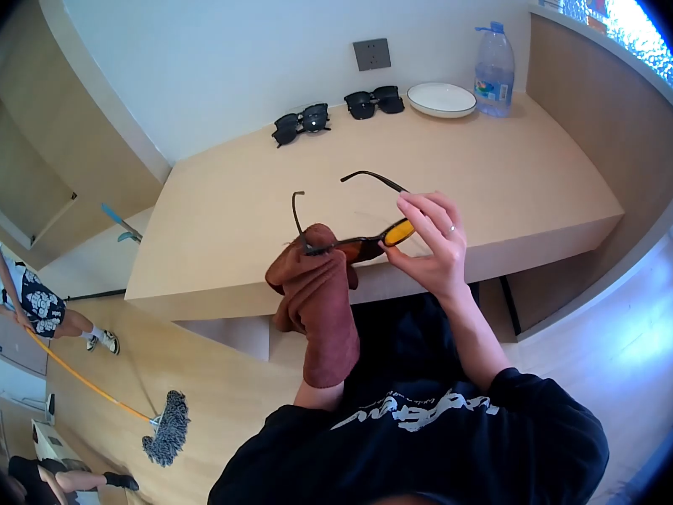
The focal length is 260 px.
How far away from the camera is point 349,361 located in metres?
0.352

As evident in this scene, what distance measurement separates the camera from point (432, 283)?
0.970ft

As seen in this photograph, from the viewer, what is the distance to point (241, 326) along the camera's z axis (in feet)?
2.957

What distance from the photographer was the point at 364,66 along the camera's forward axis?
0.517 meters

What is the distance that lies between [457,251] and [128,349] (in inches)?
59.92

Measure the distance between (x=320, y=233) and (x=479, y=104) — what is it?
52.2 cm

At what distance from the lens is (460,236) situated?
268 mm

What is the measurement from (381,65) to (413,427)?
2.365 ft

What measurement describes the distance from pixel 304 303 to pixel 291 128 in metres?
0.452

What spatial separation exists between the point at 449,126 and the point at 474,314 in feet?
1.383

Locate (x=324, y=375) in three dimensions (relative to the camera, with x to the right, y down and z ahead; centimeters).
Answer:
(-1.5, 16.4, 31.9)

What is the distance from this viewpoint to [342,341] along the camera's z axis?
31.6 cm

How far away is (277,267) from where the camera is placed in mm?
299

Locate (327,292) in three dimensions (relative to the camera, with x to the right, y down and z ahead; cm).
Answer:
(-0.9, 4.3, 27.3)

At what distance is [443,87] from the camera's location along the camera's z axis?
0.503 metres

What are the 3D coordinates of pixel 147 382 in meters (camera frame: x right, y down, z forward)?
(-1.049, 0.738, 1.023)

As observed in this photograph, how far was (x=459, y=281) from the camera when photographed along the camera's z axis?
29.2cm
